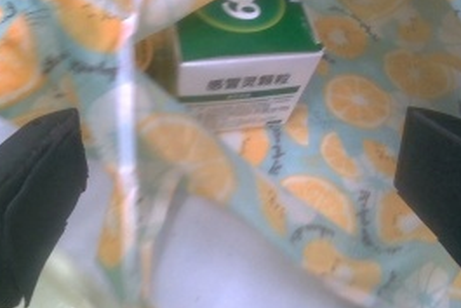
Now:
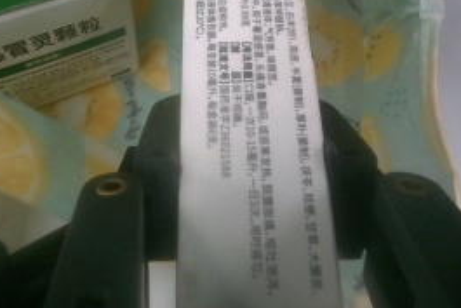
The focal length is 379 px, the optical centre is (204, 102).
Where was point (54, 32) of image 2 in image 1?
[260, 77]
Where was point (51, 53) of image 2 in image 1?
[247, 92]
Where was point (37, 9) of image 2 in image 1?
[261, 59]
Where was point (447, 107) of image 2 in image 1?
out of view
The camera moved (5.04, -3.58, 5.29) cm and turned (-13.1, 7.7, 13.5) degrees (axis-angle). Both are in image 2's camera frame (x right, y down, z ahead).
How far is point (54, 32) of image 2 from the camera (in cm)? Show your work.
Match in image 1: (260, 77)
Lens distortion: small
Without the rotation = (260, 77) rotated by (13.1, -7.7, -13.5) degrees = (192, -19)
Disparity in x = 192 - 54 = 138 px
Pixels from centre = 192 - 204 = -12 px
Depth = (focal length * move right - pixels from centre * move ahead) / disparity = (379 * 5.04 - (-12) * 5.29) / 138 = (1910.16 - (-63.48)) / 138 = 1973.64 / 138 = 14.3 cm
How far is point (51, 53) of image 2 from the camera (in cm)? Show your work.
Match in image 1: (247, 92)
Lens distortion: small
Without the rotation = (247, 92) rotated by (13.1, -7.7, -13.5) degrees = (183, 0)
Disparity in x = 183 - 51 = 132 px
Pixels from centre = 183 - 204 = -21 px
Depth = (focal length * move right - pixels from centre * move ahead) / disparity = (379 * 5.04 - (-21) * 5.29) / 132 = (1910.16 - (-111.09)) / 132 = 2021.25 / 132 = 15.3 cm
